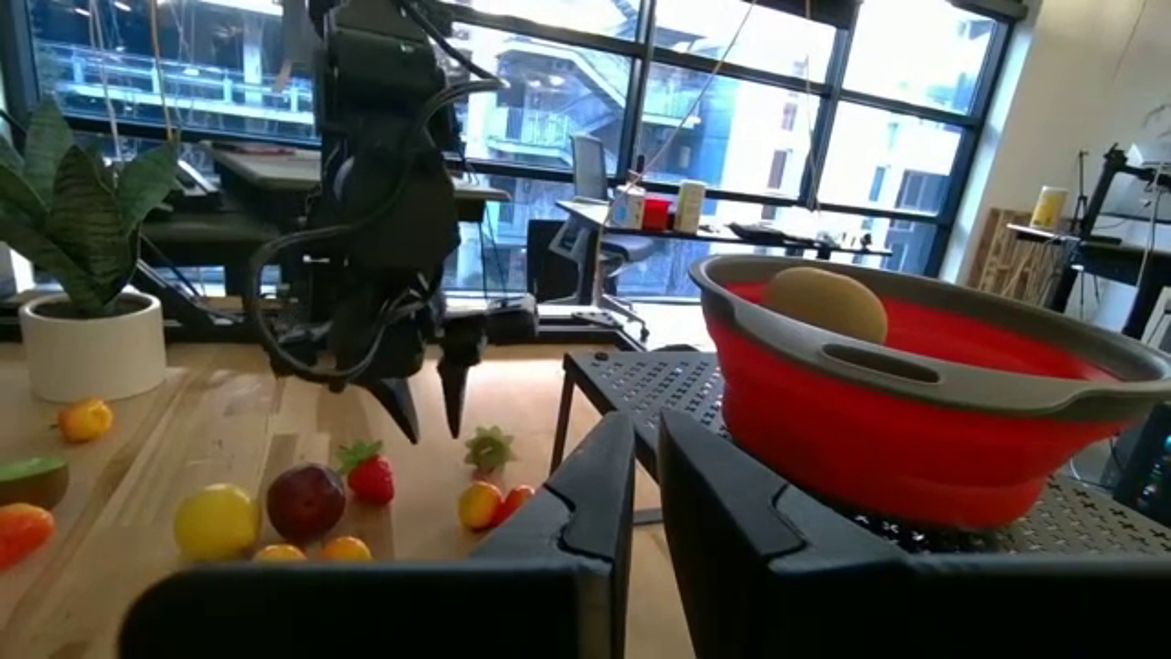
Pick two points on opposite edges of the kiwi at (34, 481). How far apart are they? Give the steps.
Physical span ≈ 2.7 cm
Edges: (34, 458), (34, 504)
Span in pixels = 504 - 458 = 46 px
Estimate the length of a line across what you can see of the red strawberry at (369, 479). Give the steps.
Physical span ≈ 4.6 cm
Edges: (357, 444), (377, 503)
Span in pixels = √((377 - 357)² + (503 - 444)²) = 62 px
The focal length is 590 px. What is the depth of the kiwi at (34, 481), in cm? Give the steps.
Depth = focal length · physical span / span in pixels = 590 · 2.7 / 46 = 34.6 cm
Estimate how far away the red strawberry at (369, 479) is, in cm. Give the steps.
Depth = focal length · physical span / span in pixels = 590 · 4.6 / 62 = 43.8 cm
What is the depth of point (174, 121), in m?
2.943
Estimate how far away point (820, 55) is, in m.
3.750
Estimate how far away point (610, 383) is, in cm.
34.3
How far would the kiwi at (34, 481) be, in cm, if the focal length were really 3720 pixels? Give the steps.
Depth = focal length · physical span / span in pixels = 3720 · 2.7 / 46 = 218.3 cm
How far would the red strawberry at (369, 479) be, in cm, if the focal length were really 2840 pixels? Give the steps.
Depth = focal length · physical span / span in pixels = 2840 · 4.6 / 62 = 210.7 cm
